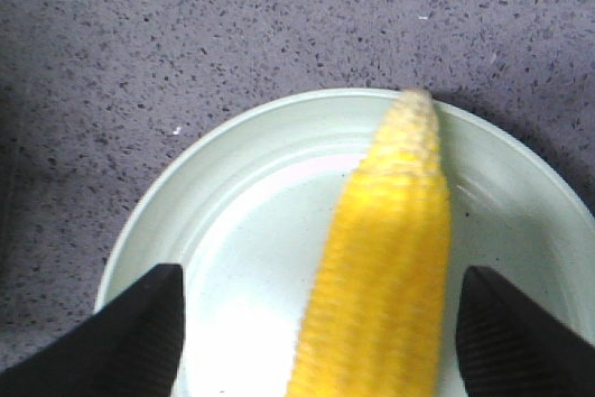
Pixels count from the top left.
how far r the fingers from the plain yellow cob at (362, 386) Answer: My estimate: 62 mm.
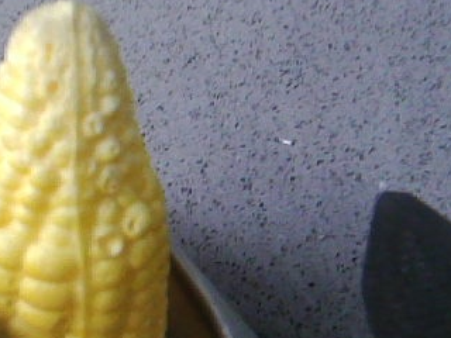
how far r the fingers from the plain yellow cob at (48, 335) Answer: My estimate: 23 mm.
